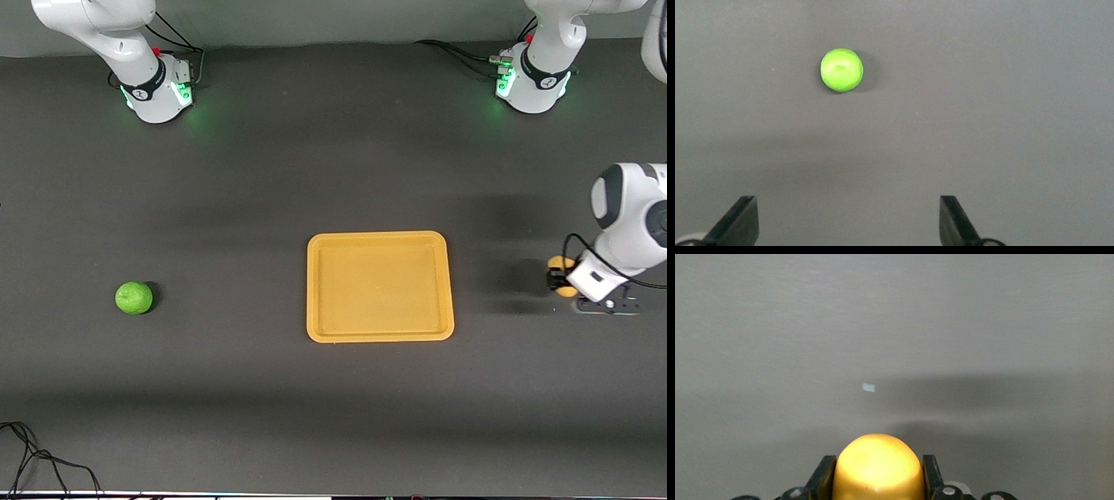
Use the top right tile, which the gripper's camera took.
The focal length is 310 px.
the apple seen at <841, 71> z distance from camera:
53 centimetres
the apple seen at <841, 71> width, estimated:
8 centimetres
